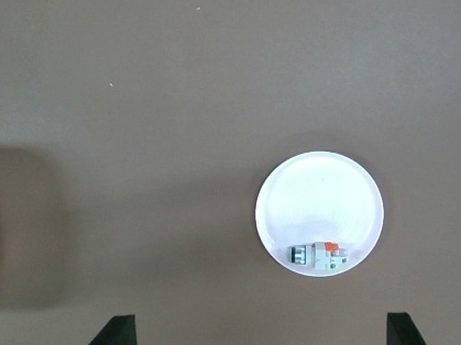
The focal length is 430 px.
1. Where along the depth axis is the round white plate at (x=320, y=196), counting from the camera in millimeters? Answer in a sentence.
I'd estimate 625 millimeters.
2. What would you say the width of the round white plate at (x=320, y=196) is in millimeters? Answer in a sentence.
I'd put it at 186 millimeters.
